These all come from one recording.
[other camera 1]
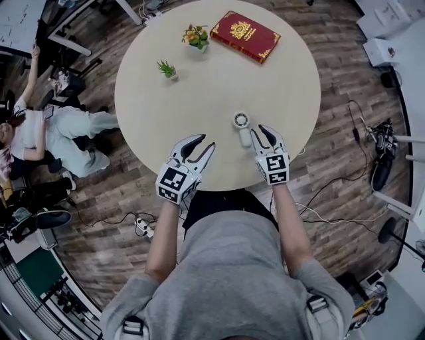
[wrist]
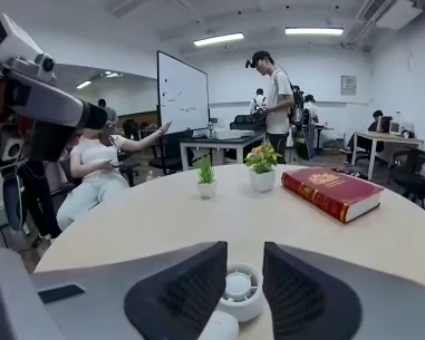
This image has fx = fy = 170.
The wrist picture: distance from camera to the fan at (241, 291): 0.6 ft
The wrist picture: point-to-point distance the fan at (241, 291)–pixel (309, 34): 16.8 ft
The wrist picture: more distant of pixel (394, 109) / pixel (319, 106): Pixel (319, 106)
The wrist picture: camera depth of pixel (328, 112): 12.6 ft
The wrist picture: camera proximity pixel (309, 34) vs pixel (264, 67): Pixel (264, 67)
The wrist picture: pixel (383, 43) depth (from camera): 6.8 ft
